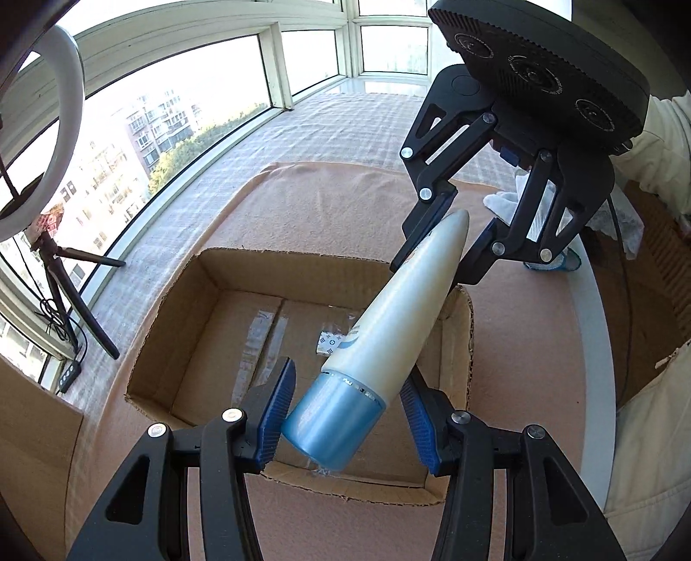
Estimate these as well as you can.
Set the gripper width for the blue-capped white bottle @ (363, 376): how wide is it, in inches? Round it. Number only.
1
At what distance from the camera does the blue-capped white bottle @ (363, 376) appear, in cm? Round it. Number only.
8
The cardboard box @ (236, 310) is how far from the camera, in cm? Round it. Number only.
27
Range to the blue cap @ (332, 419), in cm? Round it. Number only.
7
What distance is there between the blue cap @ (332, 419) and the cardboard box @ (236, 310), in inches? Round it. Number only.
9
